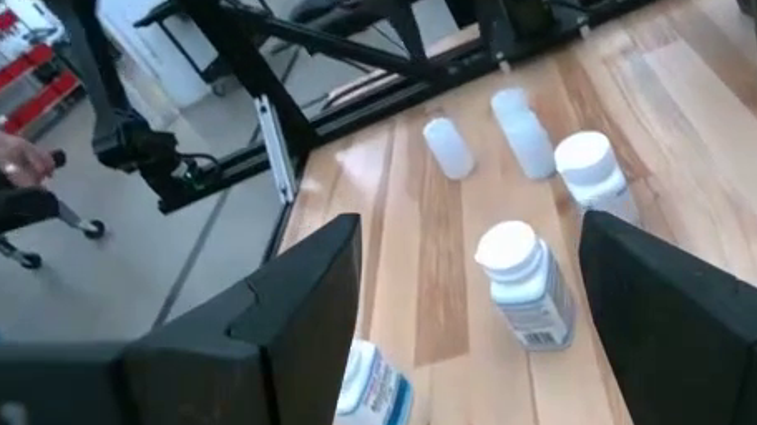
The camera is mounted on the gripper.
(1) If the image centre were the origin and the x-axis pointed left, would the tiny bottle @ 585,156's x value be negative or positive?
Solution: negative
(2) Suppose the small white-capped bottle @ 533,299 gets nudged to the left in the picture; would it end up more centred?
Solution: yes
